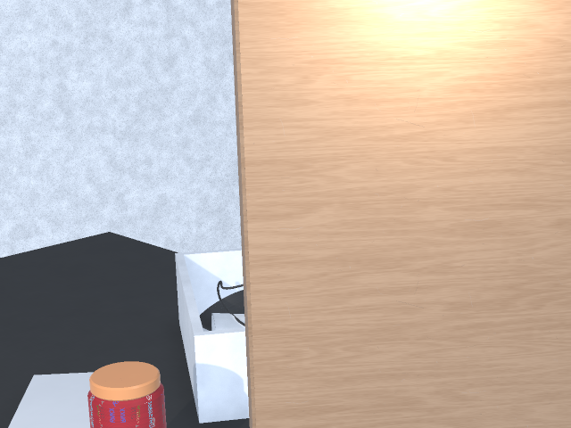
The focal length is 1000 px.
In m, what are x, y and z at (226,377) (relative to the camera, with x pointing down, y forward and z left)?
(0.210, 1.286, 0.076)

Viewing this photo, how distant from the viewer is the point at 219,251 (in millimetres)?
1628

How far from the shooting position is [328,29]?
0.865 meters

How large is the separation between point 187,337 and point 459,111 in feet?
2.177

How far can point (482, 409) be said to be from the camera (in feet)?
3.157

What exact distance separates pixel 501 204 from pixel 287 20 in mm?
256

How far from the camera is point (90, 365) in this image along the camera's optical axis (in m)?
1.495

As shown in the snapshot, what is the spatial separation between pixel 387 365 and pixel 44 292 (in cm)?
103.8

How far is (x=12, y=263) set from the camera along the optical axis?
2.022 metres

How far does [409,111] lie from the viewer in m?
0.887

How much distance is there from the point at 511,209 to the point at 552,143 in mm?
70

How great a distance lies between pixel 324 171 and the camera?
0.895 meters

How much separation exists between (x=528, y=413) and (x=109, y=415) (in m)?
0.426

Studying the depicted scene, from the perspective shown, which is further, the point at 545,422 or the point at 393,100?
the point at 545,422

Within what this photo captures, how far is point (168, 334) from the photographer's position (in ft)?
5.270

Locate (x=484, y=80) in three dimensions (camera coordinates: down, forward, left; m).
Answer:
(-0.118, 0.885, -0.175)

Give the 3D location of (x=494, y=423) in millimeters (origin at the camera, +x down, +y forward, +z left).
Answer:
(202, 967, -202)

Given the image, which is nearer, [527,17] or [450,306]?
[527,17]

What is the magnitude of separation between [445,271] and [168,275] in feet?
3.454

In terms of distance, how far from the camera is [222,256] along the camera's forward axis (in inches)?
64.17
